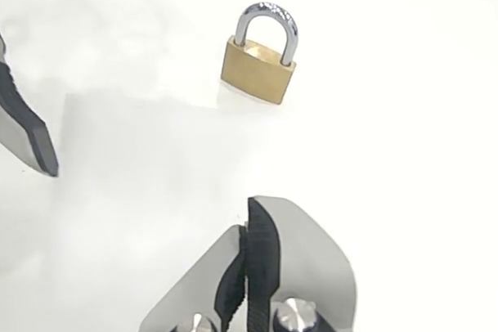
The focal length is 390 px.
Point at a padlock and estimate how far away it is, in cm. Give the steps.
Location: (252, 67)
Endpoints: (231, 37), (294, 62)
Size in the image = √((294 - 231)² + (62 - 37)²) = 68 px
Physical size ≈ 4.1 cm
Depth = focal length · physical size / size in the image = 390 · 4.1 / 68 = 23.5 cm
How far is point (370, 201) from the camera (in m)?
0.245
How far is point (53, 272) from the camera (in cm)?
19.5
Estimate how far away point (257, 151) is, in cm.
24.6
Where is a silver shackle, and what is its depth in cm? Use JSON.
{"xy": [256, 10], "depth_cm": 21.3}
